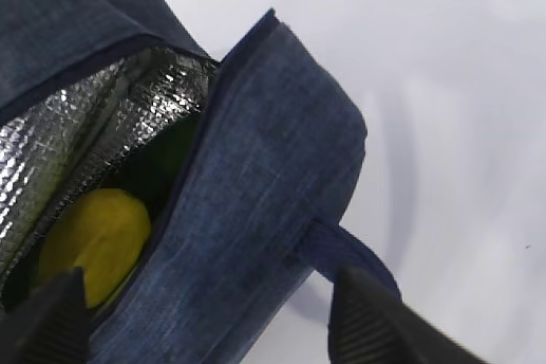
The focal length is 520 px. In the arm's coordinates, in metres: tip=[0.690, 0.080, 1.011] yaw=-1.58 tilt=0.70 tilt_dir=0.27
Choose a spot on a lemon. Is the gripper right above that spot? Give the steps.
Lemon: at (100, 234)
Going straight down, the gripper lands at: (231, 309)
Error right in the image ~ -0.066 m
Error up in the image ~ 0.035 m
Image right, in the arm's axes = (cos(yaw), sin(yaw)) = (cos(-1.58), sin(-1.58)) = (-0.009, -1.000)
Image up, in the arm's axes = (-sin(yaw), cos(yaw)) = (1.000, -0.009)
Move = error right * image right + error up * image up = -0.066 * (-0.009, -1.000) + 0.035 * (1.000, -0.009) = (0.036, 0.066) m
Target = tip + move = (0.690, 0.080) + (0.036, 0.066) = (0.726, 0.146) m
Length of the move = sqrt(0.036**2 + 0.066**2) = 0.075 m
Lined up (within 0.02 m)? 0.075 >= 0.02, so no
